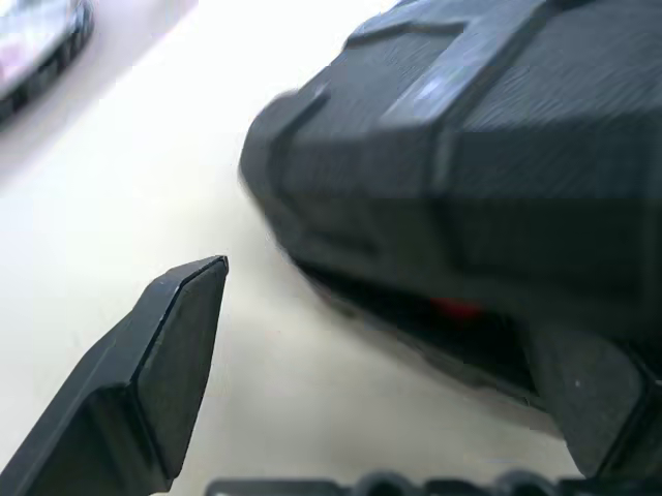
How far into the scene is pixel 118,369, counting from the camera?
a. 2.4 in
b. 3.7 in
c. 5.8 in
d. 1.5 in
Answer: a.
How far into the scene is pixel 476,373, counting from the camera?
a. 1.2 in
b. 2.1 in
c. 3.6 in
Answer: c.
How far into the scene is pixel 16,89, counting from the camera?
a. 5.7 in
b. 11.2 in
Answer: b.
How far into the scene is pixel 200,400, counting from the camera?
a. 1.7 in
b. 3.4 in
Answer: b.
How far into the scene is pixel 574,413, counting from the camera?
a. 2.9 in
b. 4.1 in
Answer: a.
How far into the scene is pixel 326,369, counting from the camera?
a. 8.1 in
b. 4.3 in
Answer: b.
